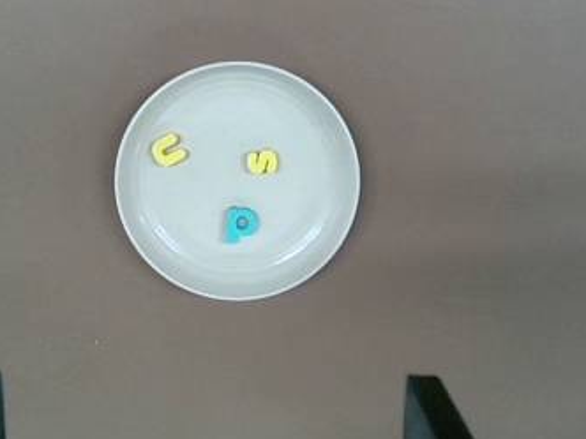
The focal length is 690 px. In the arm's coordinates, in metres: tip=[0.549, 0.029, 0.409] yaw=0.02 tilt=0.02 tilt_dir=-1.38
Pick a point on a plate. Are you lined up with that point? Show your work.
Plate: pixel (237, 175)
Spot straight below the gripper: (235, 148)
Offset right in the image: about 0.002 m
Offset up in the image: about -0.023 m
Image right, in the arm's axes = (cos(yaw), sin(yaw)) = (cos(0.02), sin(0.02)) = (1.000, 0.020)
Image up, in the arm's axes = (-sin(yaw), cos(yaw)) = (-0.020, 1.000)
Move = offset right * image right + offset up * image up = 0.002 * (1.000, 0.020) + (-0.023) * (-0.020, 1.000) = (0.002, -0.023) m
Target = tip + move = (0.549, 0.029) + (0.002, -0.023) = (0.551, 0.006) m
Distance to move = sqrt(0.002^2 + (-0.023)^2) = 0.023 m
Lined up (within 0.02 m)? 0.023 >= 0.02, so no
